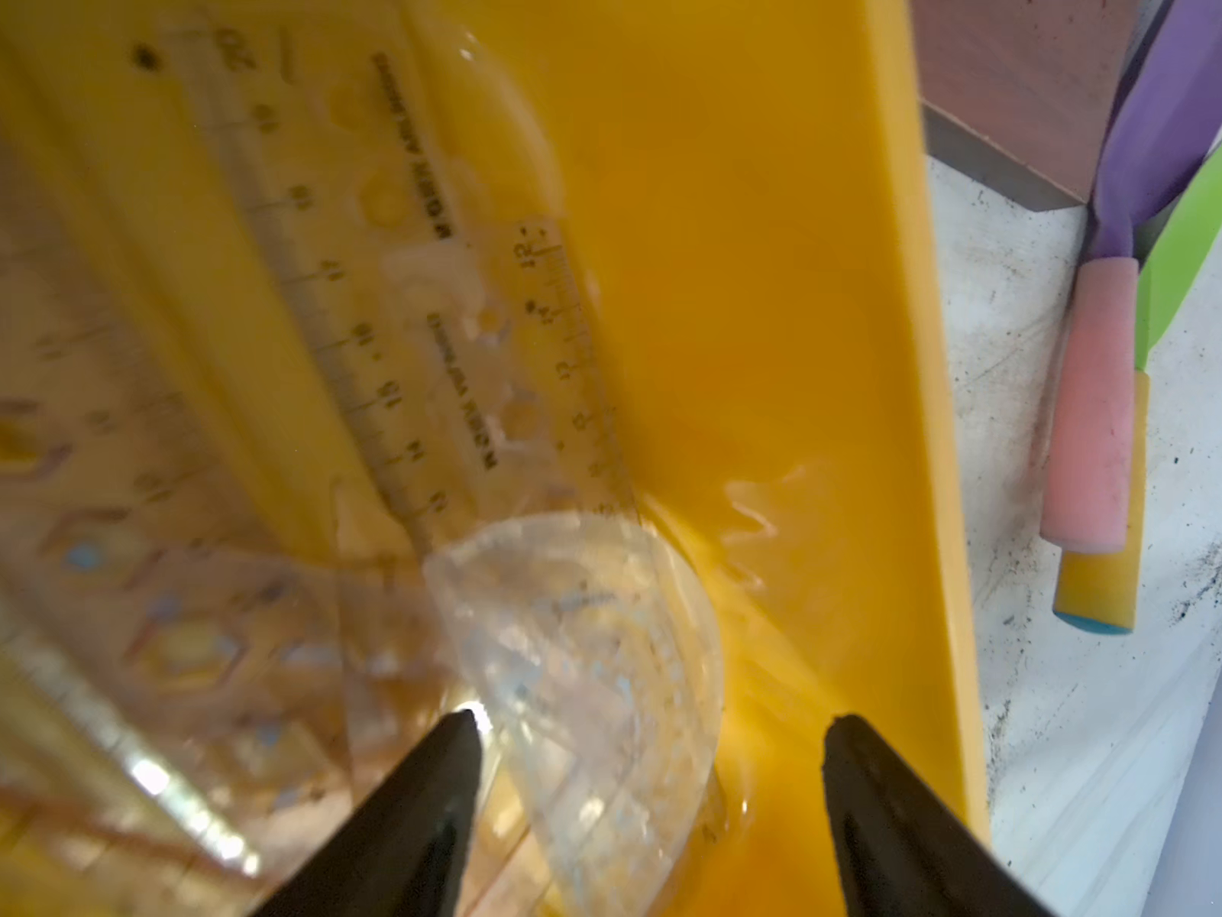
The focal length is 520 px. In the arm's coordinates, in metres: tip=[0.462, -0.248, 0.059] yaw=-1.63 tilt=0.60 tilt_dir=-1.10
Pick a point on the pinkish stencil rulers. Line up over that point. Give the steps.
Pinkish stencil rulers: at (96, 516)
Going straight down, the gripper lands at: (588, 652)
Gap right in the image ≈ -0.078 m
Gap up in the image ≈ 0.043 m
Image right, in the arm's axes = (cos(yaw), sin(yaw)) = (cos(-1.63), sin(-1.63)) = (-0.059, -0.998)
Image up, in the arm's axes = (-sin(yaw), cos(yaw)) = (0.998, -0.059)
Move = gap right × image right + gap up × image up = -0.078 × (-0.059, -0.998) + 0.043 × (0.998, -0.059) = (0.048, 0.075) m
Goal = tip + move = (0.462, -0.248) + (0.048, 0.075) = (0.510, -0.173) m
Distance to move = √(0.048² + 0.075²) = 0.089 m
Lined up to begin with (within 0.02 m)? 0.089 ≥ 0.02, so no
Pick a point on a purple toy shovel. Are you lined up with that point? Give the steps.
Purple toy shovel: at (1184, 102)
Going straight down, the gripper lands at: (588, 652)
Gap right in the image ≈ 0.230 m
Gap up in the image ≈ 0.151 m
Image right, in the arm's axes = (cos(yaw), sin(yaw)) = (cos(-1.63), sin(-1.63)) = (-0.059, -0.998)
Image up, in the arm's axes = (-sin(yaw), cos(yaw)) = (0.998, -0.059)
Move = gap right × image right + gap up × image up = 0.230 × (-0.059, -0.998) + 0.151 × (0.998, -0.059) = (0.137, -0.238) m
Goal = tip + move = (0.462, -0.248) + (0.137, -0.238) = (0.599, -0.486) m
Distance to move = √(0.137² + (-0.238)²) = 0.275 m
Lined up (within 0.02 m)? 0.275 ≥ 0.02, so no
